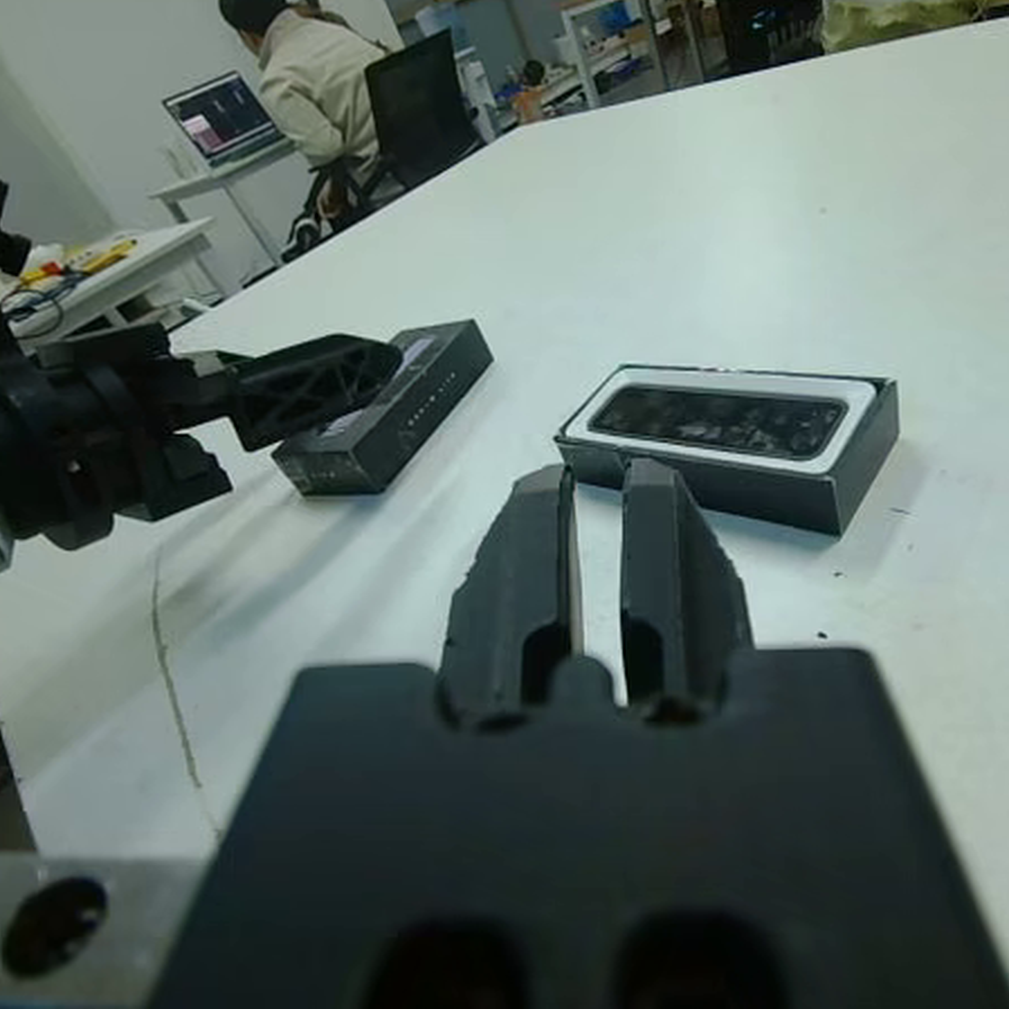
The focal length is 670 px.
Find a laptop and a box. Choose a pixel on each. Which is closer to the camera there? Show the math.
Laptop: at (221, 111), depth ≈ 252.3 cm
Box: at (349, 457), depth ≈ 28.7 cm
Depths: 28.7 < 252.3
Closer to the camera: box
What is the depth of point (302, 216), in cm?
246.0
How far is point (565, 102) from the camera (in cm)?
430.9
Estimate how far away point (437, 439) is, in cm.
31.7
